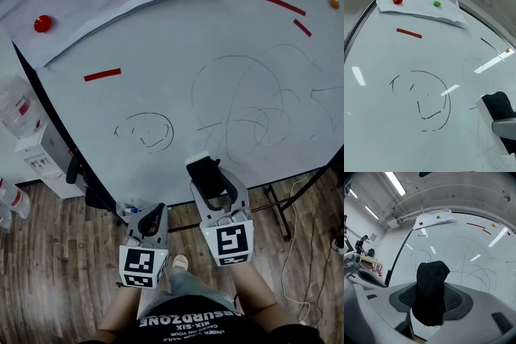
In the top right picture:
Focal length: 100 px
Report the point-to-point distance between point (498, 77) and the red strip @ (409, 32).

Roughly 342 millimeters.

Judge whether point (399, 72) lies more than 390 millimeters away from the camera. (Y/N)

N.

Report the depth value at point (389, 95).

Roughly 203 millimeters.

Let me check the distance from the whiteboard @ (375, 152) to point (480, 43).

Roughly 471 millimeters.

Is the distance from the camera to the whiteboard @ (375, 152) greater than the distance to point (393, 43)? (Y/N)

N.

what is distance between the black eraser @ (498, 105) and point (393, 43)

Roughly 254 millimeters.

